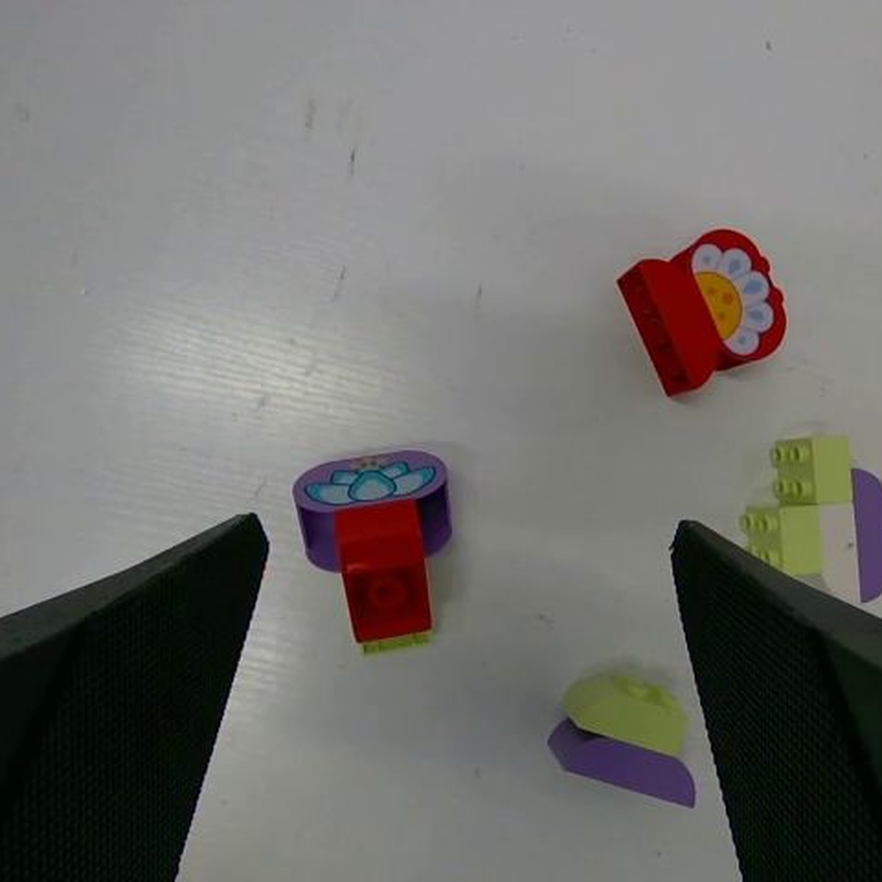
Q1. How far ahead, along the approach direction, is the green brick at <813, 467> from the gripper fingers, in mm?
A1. Approximately 125 millimeters.

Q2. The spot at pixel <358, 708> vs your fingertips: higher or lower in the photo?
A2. The spot at pixel <358, 708> is lower in the photo.

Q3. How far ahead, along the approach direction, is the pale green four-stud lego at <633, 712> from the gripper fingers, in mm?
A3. Approximately 29 millimeters.

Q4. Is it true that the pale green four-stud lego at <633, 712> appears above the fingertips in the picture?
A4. No.

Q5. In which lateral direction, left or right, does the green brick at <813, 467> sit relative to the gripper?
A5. Right, I think.

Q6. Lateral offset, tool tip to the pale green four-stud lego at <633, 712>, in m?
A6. It's 0.066 meters right.

